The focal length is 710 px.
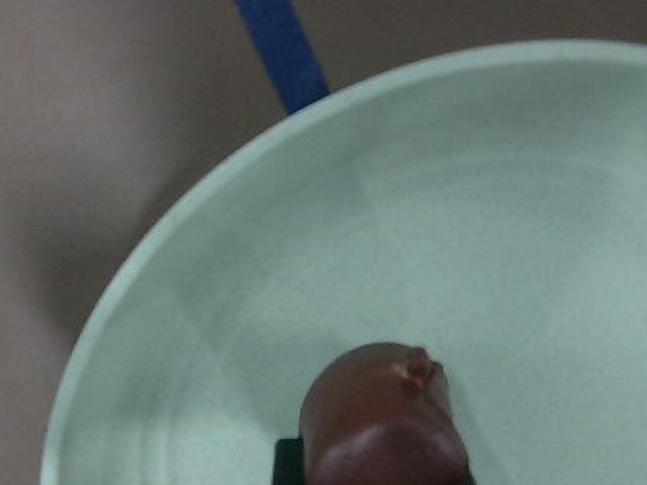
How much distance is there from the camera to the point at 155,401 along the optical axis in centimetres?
15.3

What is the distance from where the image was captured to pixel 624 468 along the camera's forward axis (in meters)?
0.180

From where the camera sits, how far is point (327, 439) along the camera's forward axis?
0.421 ft

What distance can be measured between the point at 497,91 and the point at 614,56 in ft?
0.068

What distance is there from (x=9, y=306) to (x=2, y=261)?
0.41 inches

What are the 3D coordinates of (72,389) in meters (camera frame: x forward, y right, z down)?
(0.134, -0.047, 0.028)

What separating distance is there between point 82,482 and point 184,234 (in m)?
0.058

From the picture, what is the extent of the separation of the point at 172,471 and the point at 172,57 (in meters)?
0.092

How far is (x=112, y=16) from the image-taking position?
0.454ft

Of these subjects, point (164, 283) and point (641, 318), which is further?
point (641, 318)

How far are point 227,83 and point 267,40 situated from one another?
12 millimetres

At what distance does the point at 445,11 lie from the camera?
0.144 m

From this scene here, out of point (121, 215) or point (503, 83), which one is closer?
point (503, 83)

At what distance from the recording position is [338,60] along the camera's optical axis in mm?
145

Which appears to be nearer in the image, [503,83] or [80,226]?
[503,83]

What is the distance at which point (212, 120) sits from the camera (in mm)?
146

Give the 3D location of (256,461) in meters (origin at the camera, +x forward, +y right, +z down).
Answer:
(0.167, -0.016, 0.051)

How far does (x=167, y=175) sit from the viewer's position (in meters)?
0.149

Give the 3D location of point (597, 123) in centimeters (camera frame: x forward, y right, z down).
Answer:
(14.1, 5.4, -2.4)

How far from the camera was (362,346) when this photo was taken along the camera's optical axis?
0.158 meters
